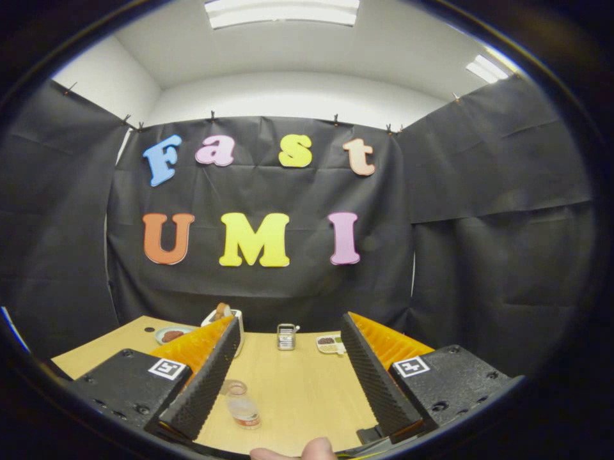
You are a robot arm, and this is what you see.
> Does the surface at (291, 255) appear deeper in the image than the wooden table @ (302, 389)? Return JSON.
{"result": true}
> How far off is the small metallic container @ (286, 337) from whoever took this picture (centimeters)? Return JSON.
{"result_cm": 74.9}
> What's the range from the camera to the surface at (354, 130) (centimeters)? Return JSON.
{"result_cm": 125.8}
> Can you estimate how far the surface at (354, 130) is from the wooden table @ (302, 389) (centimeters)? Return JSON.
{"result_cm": 158.4}
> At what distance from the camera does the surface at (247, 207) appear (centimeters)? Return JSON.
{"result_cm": 106.6}
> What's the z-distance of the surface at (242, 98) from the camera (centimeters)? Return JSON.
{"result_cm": 133.0}
